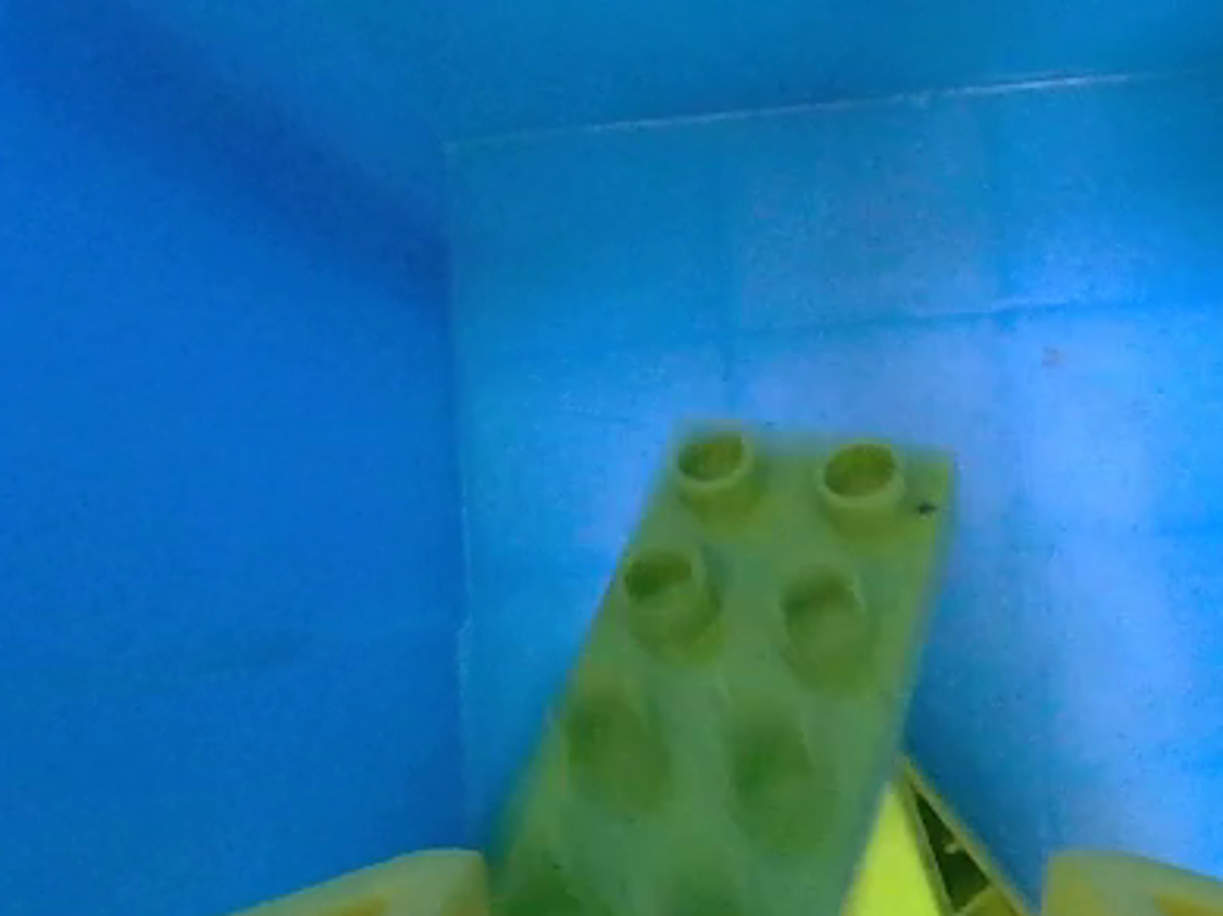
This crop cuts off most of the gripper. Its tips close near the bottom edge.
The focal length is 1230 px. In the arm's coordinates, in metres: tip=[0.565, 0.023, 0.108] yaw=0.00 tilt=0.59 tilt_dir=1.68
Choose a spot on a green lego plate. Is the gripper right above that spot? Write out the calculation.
Green lego plate: at (730, 761)
Going straight down, the gripper lands at: (771, 886)
Offset right in the picture: about -0.004 m
Offset up in the picture: about 0.009 m
Picture right, in the arm's axes = (cos(yaw), sin(yaw)) = (cos(0.00), sin(0.00)) = (1.000, 0.000)
Picture up, in the arm's axes = (-sin(yaw), cos(yaw)) = (0.000, 1.000)
Move = offset right * picture right + offset up * picture up = -0.004 * (1.000, 0.000) + 0.009 * (0.000, 1.000) = (-0.004, 0.009) m
New position = tip + move = (0.565, 0.023) + (-0.004, 0.009) = (0.561, 0.032) m
Distance to move = sqrt((-0.004)^2 + 0.009^2) = 0.010 m
Lined up (within 0.02 m)? 0.010 < 0.02, so yes
